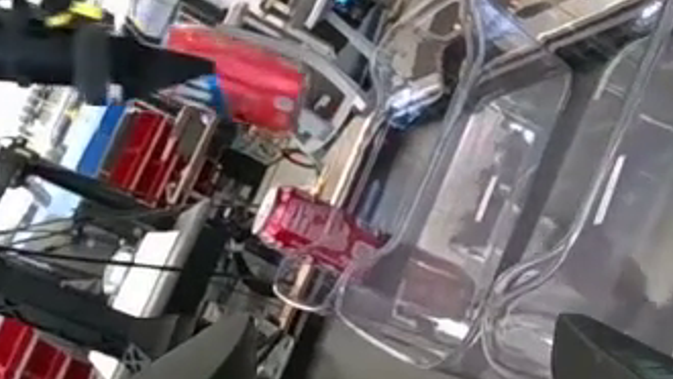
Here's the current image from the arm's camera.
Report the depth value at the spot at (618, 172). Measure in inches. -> 10.5 inches
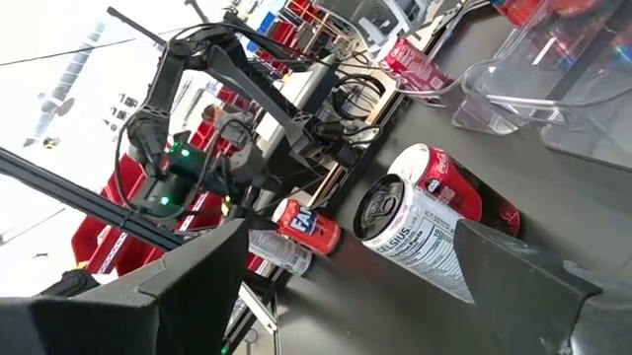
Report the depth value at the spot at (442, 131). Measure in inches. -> 20.2 inches
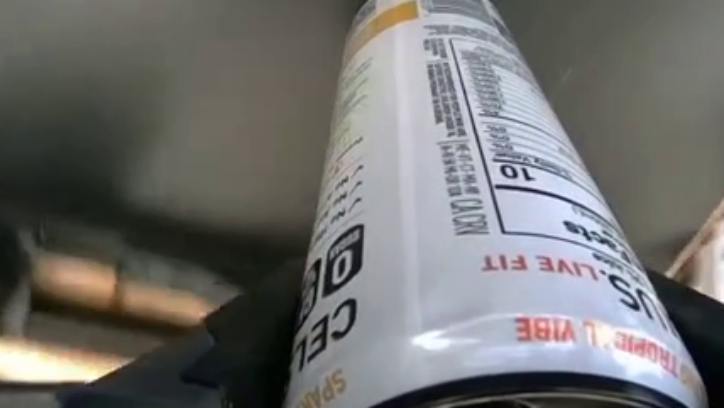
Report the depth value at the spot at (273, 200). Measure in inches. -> 10.9 inches
